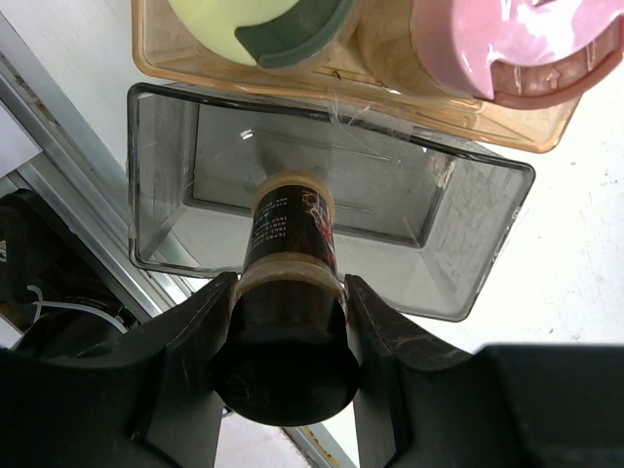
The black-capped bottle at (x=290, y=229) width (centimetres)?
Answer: Probably around 3.6 centimetres.
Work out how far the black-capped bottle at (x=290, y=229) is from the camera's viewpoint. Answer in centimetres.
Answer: 14.1 centimetres.
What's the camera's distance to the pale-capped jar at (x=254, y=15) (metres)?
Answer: Estimated at 0.087 metres.
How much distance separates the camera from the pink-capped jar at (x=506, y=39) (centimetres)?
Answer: Somewhere near 8.8 centimetres.
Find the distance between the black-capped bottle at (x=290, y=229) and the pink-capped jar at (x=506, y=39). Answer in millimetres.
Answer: They're about 86 millimetres apart.
